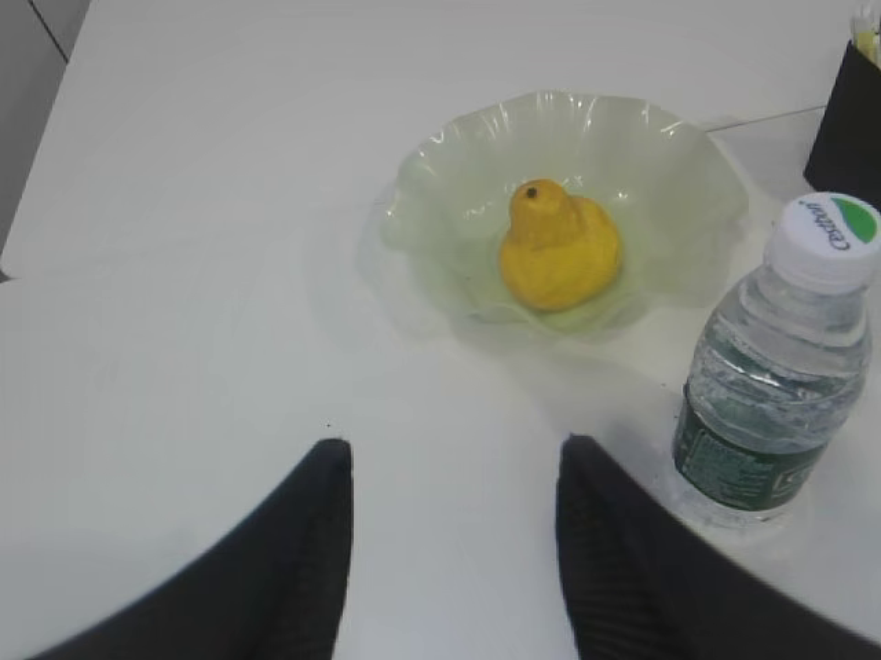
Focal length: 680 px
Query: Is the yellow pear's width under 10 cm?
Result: Yes
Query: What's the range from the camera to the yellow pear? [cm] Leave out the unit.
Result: 39.0
